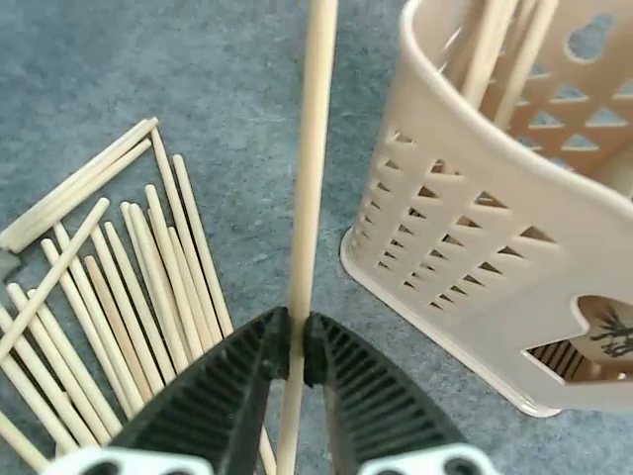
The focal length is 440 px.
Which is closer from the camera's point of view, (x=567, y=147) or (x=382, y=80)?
(x=567, y=147)

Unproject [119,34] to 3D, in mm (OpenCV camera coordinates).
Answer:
(-138, -135, 296)

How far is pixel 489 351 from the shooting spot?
8.23 inches

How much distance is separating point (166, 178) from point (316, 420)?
15.5 centimetres

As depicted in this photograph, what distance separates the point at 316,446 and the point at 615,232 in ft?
0.545

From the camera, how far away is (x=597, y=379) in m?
0.174

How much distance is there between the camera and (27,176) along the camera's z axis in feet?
0.822

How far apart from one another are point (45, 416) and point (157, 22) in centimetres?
24.8

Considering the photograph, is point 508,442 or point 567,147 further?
point 508,442

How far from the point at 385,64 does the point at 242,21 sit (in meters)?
0.103

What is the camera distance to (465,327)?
0.675 ft

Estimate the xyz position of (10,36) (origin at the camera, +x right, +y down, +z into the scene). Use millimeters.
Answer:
(-206, -131, 287)

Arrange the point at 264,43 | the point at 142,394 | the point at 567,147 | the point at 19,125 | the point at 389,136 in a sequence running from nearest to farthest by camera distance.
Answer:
the point at 389,136
the point at 567,147
the point at 142,394
the point at 19,125
the point at 264,43

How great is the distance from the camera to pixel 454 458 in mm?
74

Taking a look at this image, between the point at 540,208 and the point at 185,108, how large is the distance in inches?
9.09

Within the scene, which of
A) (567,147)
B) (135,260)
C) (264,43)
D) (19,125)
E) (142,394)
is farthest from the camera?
(264,43)

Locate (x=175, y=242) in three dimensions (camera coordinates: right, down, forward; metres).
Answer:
(-0.083, 0.003, 0.243)

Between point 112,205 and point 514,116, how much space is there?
211mm

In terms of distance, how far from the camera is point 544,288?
5.49 inches

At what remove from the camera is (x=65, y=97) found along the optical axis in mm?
273

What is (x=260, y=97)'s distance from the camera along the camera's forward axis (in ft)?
0.943

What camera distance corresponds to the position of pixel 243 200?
259 millimetres

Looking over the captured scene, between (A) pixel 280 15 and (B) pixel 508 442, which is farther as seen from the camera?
(A) pixel 280 15
